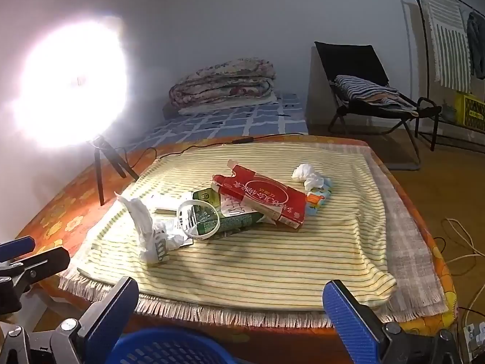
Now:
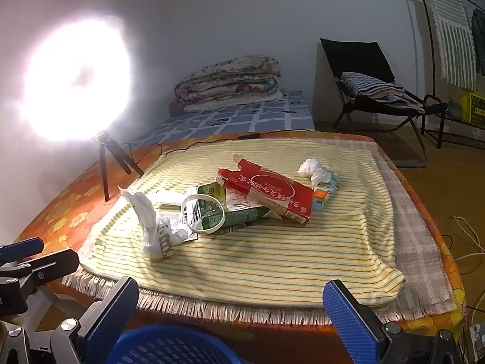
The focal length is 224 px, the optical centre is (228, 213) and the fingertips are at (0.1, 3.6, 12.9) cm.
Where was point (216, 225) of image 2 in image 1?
[211, 231]
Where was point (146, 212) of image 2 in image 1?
[142, 218]
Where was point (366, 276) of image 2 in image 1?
[359, 280]
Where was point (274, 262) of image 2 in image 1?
[269, 267]
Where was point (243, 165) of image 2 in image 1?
[238, 171]
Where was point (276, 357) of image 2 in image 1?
[271, 358]
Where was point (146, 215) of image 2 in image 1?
[142, 221]
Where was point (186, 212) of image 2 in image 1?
[181, 217]
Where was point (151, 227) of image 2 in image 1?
[148, 233]
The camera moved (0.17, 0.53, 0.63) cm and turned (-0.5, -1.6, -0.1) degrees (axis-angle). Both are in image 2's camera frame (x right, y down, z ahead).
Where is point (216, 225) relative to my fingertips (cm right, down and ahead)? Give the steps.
In image 1: (211, 231)
Lens distortion: small
Without the rotation = (211, 231) rotated by (0.5, 1.6, 0.1) degrees = (217, 229)
Disparity in y = 229 - 225 = 4 px, too small to triangulate
Estimated depth ≈ 31.3 cm
Right of the camera = (x - centre x) * depth / focal length = (216 - 228) * 31.3 / 224 = -1.7 cm
Down from the camera = (y - centre y) * depth / focal length = (225 - 213) * 31.3 / 224 = 1.7 cm
From the fingertips = (right, down, depth) - fingertips = (-1.7, 1.7, 31.3) - (0.1, 3.6, 12.9) = (-1.8, -1.9, 18.4) cm
Between the fingers? no
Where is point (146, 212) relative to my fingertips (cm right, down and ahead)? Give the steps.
In image 1: (142, 218)
Lens distortion: small
Without the rotation = (142, 218) rotated by (0.5, 1.6, 0.1) degrees = (149, 216)
Disparity in y = 216 - 212 = 4 px, too small to triangulate
Estimated depth ≈ 28.4 cm
Right of the camera ≈ -11.0 cm
Down from the camera ≈ -0.1 cm
From the fingertips = (right, down, depth) - fingertips = (-11.0, -0.1, 28.4) - (0.1, 3.6, 12.9) = (-11.1, -3.7, 15.5) cm
Between the fingers? no
